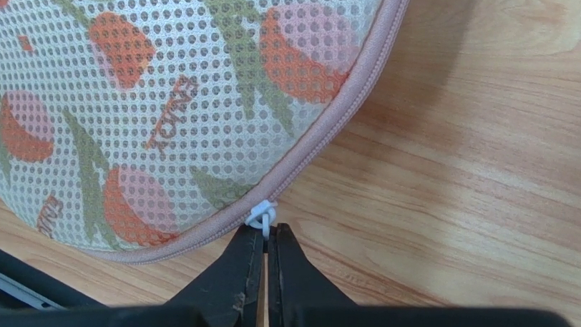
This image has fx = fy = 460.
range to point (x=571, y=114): 15.1cm
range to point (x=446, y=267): 16.6cm
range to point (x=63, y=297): 22.0cm
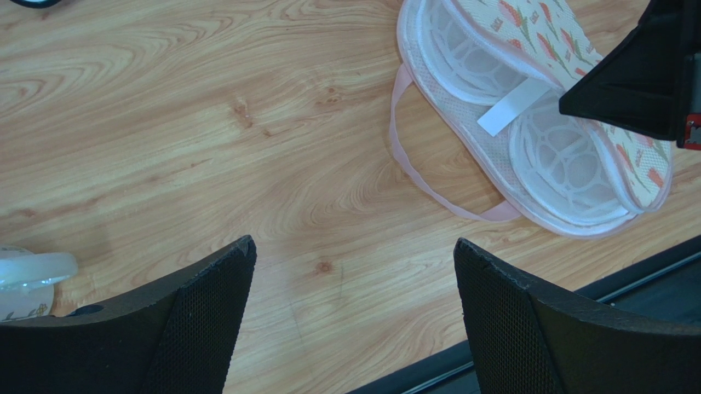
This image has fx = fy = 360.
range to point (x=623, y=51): 20.0cm
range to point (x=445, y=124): 37.0cm
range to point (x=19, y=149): 32.4cm
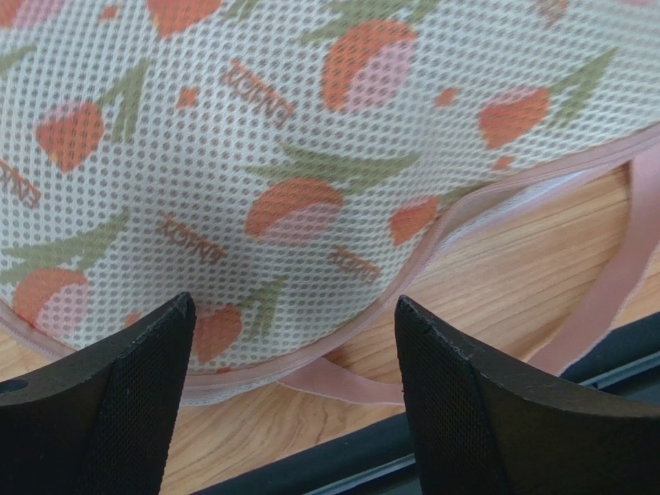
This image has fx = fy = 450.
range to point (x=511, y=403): 7.1cm
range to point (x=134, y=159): 13.2cm
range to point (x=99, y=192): 13.4cm
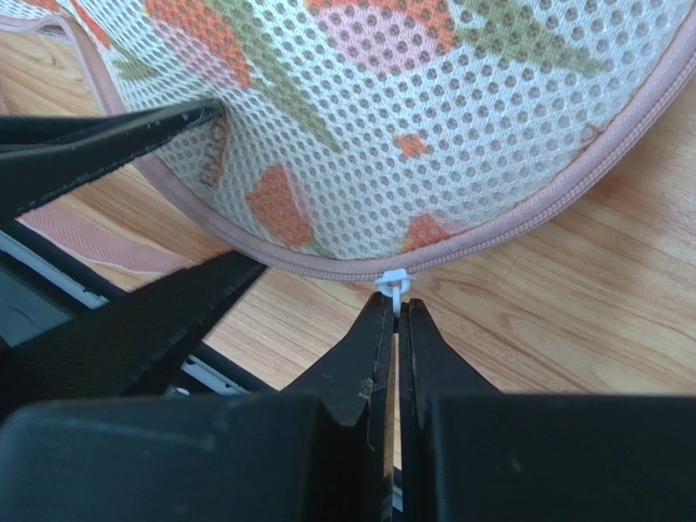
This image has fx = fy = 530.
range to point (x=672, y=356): 14.0cm
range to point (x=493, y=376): 16.8cm
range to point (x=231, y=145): 12.7cm
